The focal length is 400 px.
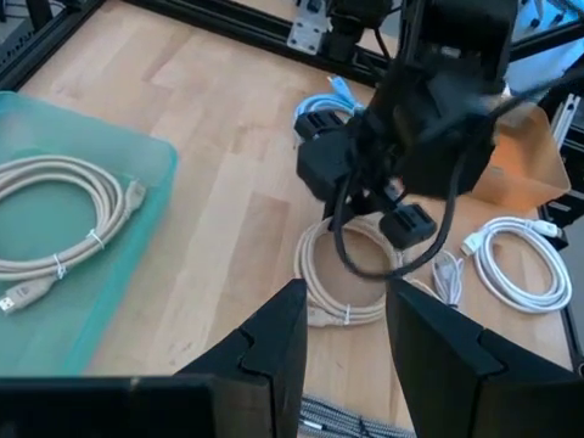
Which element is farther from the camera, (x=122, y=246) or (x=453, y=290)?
(x=453, y=290)

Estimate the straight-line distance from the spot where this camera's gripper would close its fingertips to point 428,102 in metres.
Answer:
0.20

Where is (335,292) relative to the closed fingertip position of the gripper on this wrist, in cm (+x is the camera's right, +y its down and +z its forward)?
(3.3, 6.1, 32.3)

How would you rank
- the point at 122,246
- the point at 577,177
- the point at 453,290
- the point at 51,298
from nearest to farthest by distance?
1. the point at 51,298
2. the point at 122,246
3. the point at 453,290
4. the point at 577,177

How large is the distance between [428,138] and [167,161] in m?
0.28

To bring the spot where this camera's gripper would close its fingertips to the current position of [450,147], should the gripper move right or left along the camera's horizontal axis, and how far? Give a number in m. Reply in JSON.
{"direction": "right", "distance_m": 0.089}

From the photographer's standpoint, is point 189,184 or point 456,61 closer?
point 456,61

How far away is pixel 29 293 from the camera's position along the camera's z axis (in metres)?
0.35

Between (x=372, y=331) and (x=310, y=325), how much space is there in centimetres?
6.9

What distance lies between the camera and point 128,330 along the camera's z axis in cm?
36.3

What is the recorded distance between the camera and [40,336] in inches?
13.57

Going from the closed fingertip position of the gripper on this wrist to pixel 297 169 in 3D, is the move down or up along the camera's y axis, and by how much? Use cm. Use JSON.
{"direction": "up", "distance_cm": 6.3}

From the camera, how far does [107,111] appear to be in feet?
1.63

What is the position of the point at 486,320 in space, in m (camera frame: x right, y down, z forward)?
(0.231, 0.121, 0.456)

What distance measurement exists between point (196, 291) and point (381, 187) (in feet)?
0.68

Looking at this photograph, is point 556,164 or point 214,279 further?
point 556,164

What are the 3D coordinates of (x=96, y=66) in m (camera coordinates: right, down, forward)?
(-0.258, -0.202, 0.532)

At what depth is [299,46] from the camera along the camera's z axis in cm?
63.7

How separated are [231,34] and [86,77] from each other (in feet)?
0.76

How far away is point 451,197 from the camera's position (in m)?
0.27

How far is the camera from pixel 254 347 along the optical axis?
6.8 cm

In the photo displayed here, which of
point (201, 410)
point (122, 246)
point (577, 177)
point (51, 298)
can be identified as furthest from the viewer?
point (577, 177)

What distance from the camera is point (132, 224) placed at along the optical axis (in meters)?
0.42

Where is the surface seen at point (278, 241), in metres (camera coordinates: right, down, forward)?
(-0.015, 0.026, 0.452)

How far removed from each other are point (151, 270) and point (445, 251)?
13.92 inches

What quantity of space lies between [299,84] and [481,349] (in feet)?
1.96

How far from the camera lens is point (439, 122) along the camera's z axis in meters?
0.24
